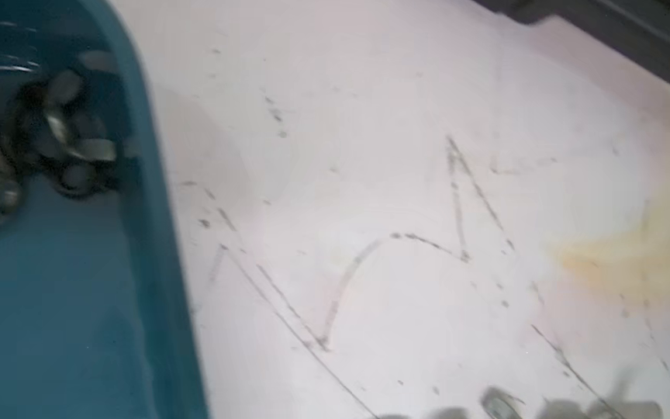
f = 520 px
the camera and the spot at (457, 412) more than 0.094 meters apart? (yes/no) yes
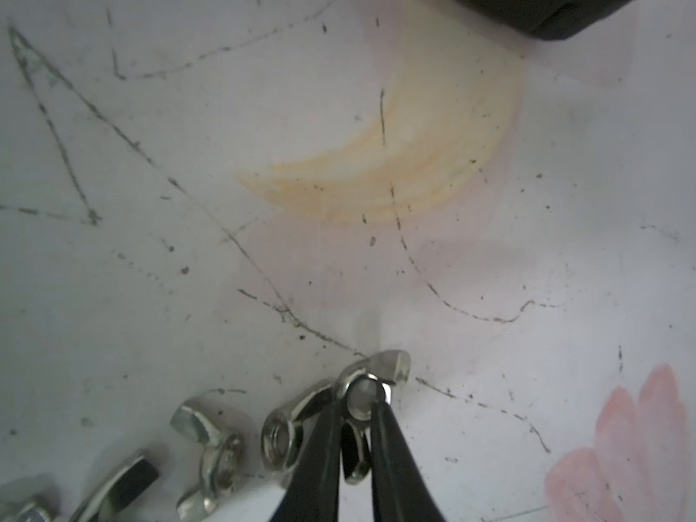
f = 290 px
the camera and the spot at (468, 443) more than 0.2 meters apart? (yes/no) no
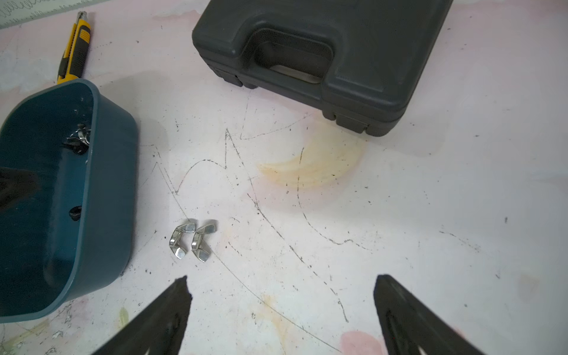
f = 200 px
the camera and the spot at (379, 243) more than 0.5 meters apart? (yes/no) no
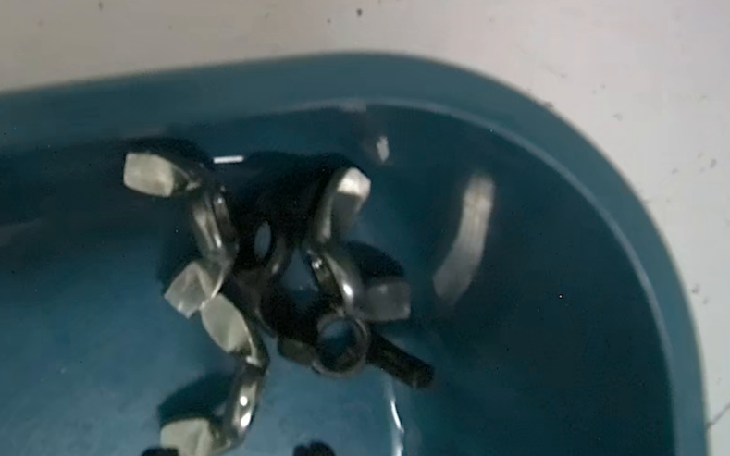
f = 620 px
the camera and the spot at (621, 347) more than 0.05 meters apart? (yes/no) yes
